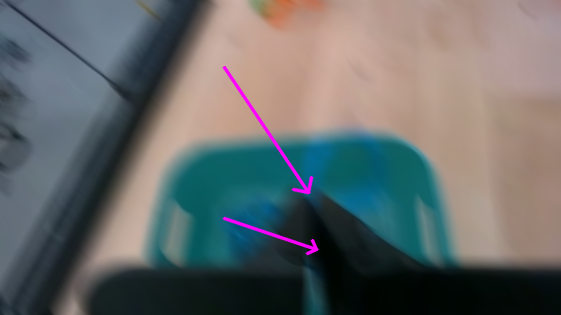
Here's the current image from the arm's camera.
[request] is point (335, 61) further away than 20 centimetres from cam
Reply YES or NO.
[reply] YES
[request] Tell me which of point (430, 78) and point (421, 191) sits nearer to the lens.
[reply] Point (421, 191) is closest.
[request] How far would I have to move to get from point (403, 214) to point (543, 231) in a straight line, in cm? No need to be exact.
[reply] I get 8 centimetres.
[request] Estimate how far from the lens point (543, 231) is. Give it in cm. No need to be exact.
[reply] The depth is 17 centimetres.
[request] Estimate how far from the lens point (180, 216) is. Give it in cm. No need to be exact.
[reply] It's roughly 20 centimetres from the lens.
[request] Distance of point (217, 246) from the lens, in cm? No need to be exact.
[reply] 20 centimetres from the camera.
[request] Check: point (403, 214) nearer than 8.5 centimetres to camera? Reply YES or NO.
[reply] NO
